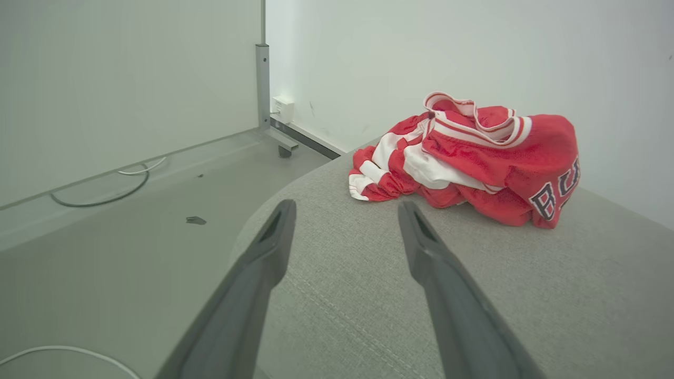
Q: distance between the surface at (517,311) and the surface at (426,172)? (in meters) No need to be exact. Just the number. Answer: 0.16
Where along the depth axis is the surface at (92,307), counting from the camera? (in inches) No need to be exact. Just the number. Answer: 18
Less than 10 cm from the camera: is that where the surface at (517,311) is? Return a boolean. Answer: False
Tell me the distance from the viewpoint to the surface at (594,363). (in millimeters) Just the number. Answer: 198
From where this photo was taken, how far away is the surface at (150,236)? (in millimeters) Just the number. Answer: 613
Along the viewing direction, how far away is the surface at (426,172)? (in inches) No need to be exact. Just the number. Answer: 11
